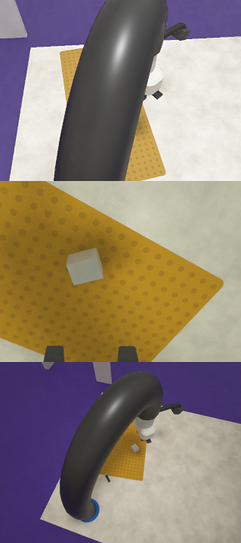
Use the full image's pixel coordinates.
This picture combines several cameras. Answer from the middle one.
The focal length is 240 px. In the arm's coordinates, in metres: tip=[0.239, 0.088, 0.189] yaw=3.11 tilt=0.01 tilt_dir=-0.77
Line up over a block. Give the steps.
Block: pixel (84, 266)
Going straight down, the gripper lands at: (92, 262)
Gap right in the image ≈ -0.008 m
Gap up in the image ≈ -0.004 m
Image right, in the arm's axes = (cos(yaw), sin(yaw)) = (cos(3.11), sin(3.11)) = (-1.000, 0.032)
Image up, in the arm's axes = (-sin(yaw), cos(yaw)) = (-0.032, -1.000)
Move = gap right × image right + gap up × image up = -0.008 × (-1.000, 0.032) + (-0.004) × (-0.032, -1.000) = (0.008, 0.004) m
New position = tip + move = (0.239, 0.088) + (0.008, 0.004) = (0.247, 0.092) m
Distance to move = √(0.008² + 0.004²) = 0.009 m
Lined up before the move (within 0.02 m)? 0.009 < 0.02, so yes
